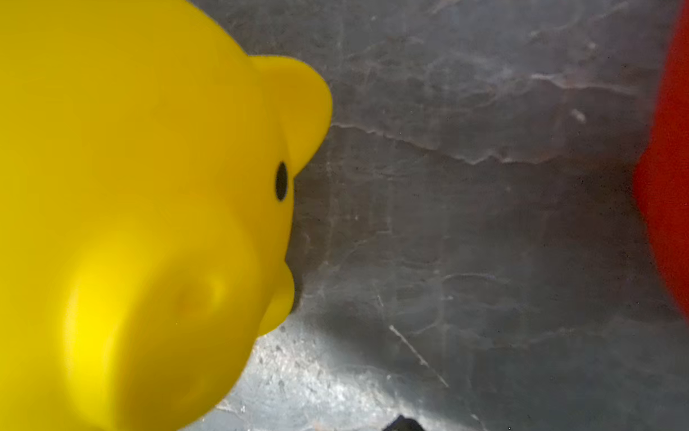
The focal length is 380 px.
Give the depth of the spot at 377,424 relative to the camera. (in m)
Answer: Approximately 0.128 m
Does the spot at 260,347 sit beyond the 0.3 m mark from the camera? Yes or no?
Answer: No
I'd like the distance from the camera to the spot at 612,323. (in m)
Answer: Approximately 0.113 m
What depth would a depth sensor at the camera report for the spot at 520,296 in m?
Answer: Approximately 0.117 m
